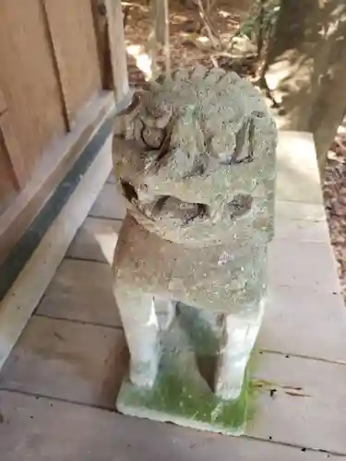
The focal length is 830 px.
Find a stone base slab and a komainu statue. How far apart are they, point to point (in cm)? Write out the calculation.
Stone base slab: at (187, 383), depth ≈ 135.2 cm
Komainu statue: at (196, 216), depth ≈ 101.1 cm
Offset in the image plane ≈ 26.6 cm
Depth offset = 135.2 - 101.1 = 34.1 cm
Distance = √(offset in the image plane² + depth offset²) = √(26.6² + 34.1²) = 43.2 cm
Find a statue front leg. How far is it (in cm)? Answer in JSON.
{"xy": [236, 351], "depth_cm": 122.7}
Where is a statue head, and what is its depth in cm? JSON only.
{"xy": [195, 153], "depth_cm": 95.6}
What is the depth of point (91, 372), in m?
1.398
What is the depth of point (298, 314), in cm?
149.7
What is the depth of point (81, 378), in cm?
138.8
